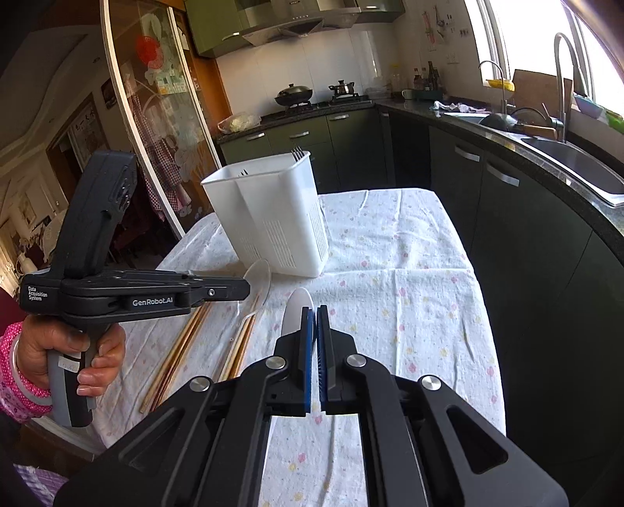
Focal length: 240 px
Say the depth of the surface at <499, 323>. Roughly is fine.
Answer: 21 in
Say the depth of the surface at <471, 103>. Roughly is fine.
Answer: 38 in
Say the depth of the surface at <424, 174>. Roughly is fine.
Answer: 40 in
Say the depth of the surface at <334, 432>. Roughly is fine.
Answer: 7 in
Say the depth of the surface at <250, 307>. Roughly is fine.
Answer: 12 in
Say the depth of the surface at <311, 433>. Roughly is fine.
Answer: 7 in
